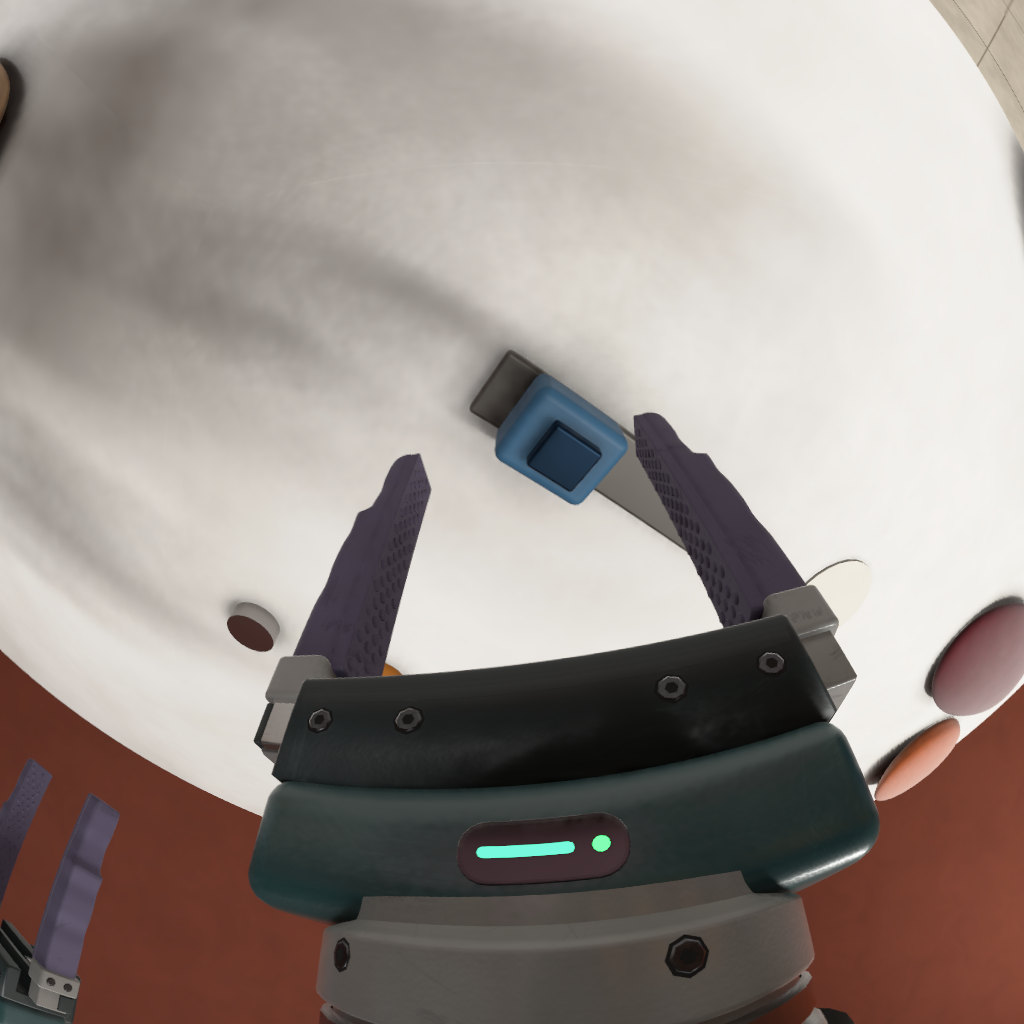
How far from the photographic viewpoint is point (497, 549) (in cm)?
32.8

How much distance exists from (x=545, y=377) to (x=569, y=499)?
6.9cm

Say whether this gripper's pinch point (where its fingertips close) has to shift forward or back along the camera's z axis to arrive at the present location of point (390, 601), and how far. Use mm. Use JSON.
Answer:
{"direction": "back", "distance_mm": 52}

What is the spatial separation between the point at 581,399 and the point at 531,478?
0.172 feet

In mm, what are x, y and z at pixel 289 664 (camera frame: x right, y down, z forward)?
(-46, 31, 80)

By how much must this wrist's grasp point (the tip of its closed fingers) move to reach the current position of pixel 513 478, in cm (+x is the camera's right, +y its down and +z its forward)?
(-0.5, 0.0, 12.9)

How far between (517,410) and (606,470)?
58 millimetres

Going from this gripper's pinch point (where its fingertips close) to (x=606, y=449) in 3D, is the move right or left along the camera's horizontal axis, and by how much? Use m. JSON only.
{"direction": "right", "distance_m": 0.044}

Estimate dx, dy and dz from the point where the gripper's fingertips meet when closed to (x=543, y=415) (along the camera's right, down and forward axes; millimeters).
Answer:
(10, -26, 55)

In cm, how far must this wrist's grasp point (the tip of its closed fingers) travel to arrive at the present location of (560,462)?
6.2

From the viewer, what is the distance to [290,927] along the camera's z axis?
5.824 ft

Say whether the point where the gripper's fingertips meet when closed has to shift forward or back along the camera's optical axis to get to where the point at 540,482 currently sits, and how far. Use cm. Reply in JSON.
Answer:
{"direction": "forward", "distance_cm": 7.7}

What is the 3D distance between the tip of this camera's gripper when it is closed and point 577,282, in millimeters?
126

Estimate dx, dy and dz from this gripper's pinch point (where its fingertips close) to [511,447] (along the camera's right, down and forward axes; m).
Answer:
(-0.007, -0.011, 0.065)

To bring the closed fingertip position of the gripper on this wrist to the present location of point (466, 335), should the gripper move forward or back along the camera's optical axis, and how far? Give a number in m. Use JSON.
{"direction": "forward", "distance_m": 0.078}

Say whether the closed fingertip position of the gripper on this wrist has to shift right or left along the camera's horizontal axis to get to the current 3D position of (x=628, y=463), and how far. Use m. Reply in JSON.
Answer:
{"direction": "right", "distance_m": 0.068}

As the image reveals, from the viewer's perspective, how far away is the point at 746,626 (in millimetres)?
59

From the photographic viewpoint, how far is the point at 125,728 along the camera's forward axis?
615mm

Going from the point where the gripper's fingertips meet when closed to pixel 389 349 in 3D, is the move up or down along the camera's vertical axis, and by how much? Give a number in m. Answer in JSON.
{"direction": "up", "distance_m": 0.075}

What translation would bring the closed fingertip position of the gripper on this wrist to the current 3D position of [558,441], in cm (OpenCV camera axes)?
(1.7, -1.3, 5.3)
